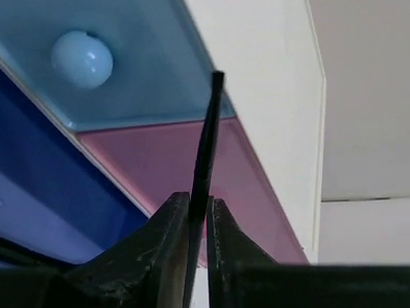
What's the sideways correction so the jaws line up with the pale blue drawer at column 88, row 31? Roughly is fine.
I'd say 3 cm to the left.
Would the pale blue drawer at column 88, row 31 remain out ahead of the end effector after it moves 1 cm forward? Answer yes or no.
Yes
